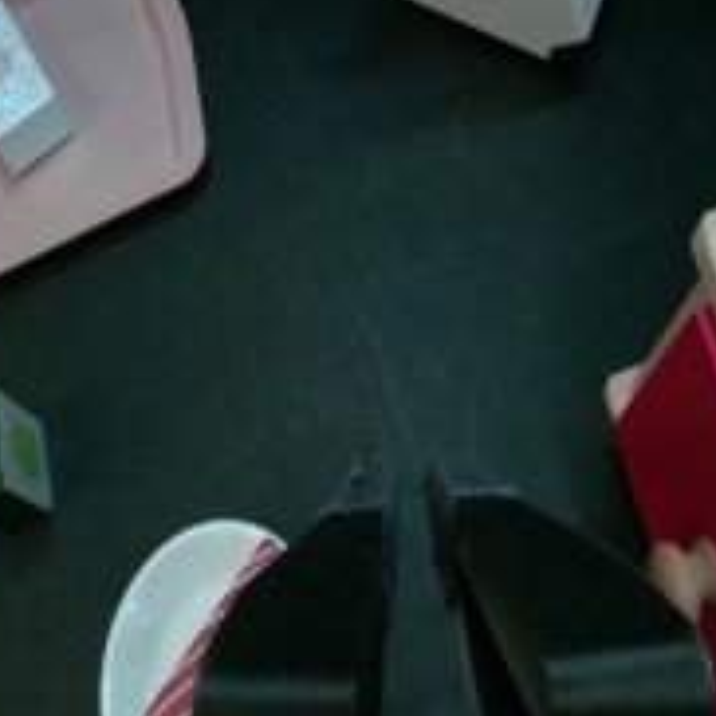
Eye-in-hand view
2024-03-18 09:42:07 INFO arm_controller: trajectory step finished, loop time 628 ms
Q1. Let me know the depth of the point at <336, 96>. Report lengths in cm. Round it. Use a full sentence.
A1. From the viewpoint of this photo, the point at <336, 96> is 37 centimeters away.

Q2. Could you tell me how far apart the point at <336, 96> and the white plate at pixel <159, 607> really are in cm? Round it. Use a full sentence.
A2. A straight line from the point at <336, 96> to the white plate at pixel <159, 607> would be 23 centimeters long.

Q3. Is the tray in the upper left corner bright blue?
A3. No, it is a pale pink.

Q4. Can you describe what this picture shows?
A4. A black two-jawed gripper is held above a dark tabletop, with a pink tray, a white dish with something red-and-white striped, and a red object with pale wood-like parts around the edges.

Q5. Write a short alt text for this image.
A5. A dark gripper reaches over a dark surface with assorted objects around its edges.

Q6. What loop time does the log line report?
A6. 628 ms

